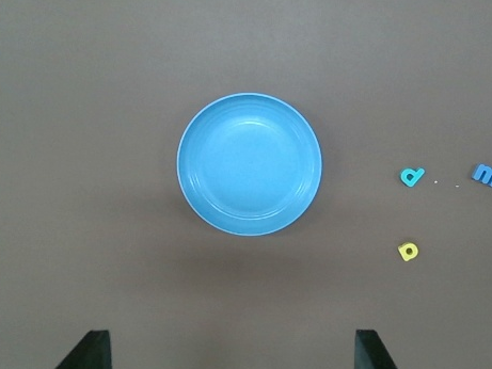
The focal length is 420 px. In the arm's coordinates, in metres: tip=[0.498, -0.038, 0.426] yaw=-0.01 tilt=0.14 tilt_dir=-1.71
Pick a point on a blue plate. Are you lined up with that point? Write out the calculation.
Blue plate: at (249, 163)
Spot straight below the gripper: (258, 159)
Error right in the picture: about -0.013 m
Error up in the picture: about -0.005 m
Picture right, in the arm's axes = (cos(yaw), sin(yaw)) = (cos(-0.01), sin(-0.01)) = (1.000, -0.010)
Picture up, in the arm's axes = (-sin(yaw), cos(yaw)) = (0.010, 1.000)
Move = error right * picture right + error up * picture up = -0.013 * (1.000, -0.010) + (-0.005) * (0.010, 1.000) = (-0.013, -0.005) m
Goal = tip + move = (0.498, -0.038) + (-0.013, -0.005) = (0.485, -0.043) m
Length of the move = sqrt((-0.013)^2 + (-0.005)^2) = 0.014 m
Lined up (within 0.02 m)? 0.014 < 0.02, so yes
